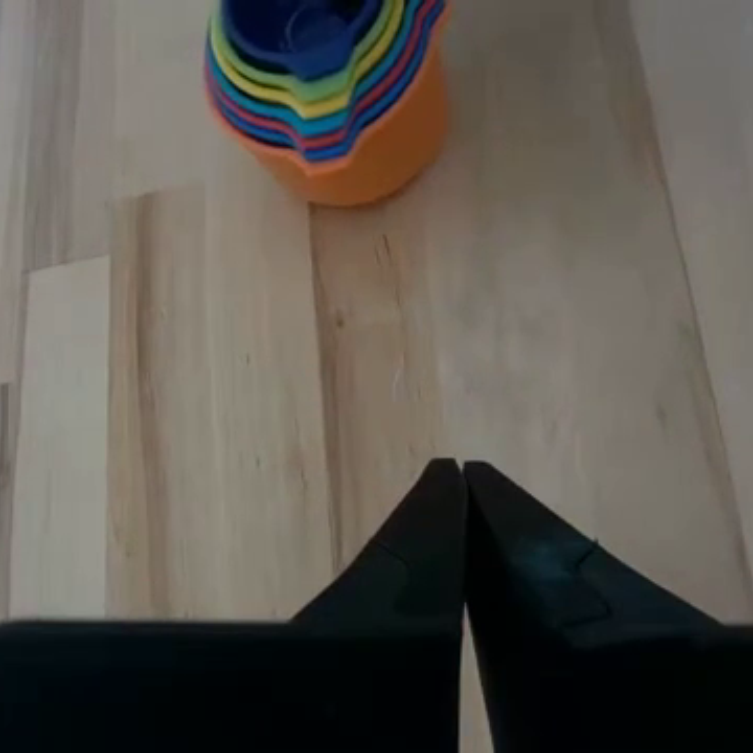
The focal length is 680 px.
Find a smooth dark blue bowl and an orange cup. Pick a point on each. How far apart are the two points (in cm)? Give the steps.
Smooth dark blue bowl: pixel (295, 38), depth ≈ 22.1 cm
Orange cup: pixel (356, 178), depth ≈ 24.2 cm
Offset across the image ≈ 4.4 cm
Depth offset = 24.2 - 22.1 = 2.1 cm
Distance = √(offset across the image² + depth offset²) = √(4.4² + 2.1²) = 4.9 cm
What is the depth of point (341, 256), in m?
0.272
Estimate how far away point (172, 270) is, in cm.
28.7
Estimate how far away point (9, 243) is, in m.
0.309
